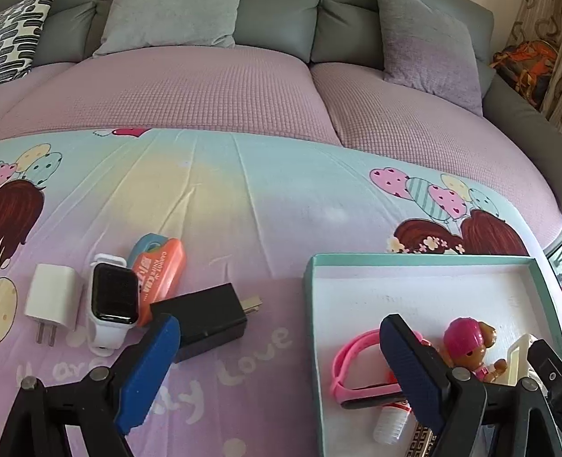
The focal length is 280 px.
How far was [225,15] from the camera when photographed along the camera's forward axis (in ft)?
1.860

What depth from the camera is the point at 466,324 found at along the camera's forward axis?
0.156 m

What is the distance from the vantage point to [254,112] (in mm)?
388

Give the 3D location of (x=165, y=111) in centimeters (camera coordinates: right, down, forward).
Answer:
(-16.9, -17.6, 35.5)

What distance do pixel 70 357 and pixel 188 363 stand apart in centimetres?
8.9

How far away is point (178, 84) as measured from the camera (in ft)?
1.347

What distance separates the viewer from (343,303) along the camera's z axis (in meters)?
0.194

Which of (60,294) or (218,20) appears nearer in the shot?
(60,294)

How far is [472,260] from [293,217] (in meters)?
0.174

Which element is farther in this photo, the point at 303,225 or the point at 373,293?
the point at 303,225

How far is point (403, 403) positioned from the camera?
13.3cm

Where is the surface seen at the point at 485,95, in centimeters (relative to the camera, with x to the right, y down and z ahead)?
(83.5, -55.8, 79.7)

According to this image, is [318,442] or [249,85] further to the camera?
[249,85]

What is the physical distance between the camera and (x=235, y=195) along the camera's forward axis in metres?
0.249

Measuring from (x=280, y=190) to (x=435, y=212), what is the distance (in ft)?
0.601

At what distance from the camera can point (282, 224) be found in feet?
0.776

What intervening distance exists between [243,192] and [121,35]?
26.67 inches

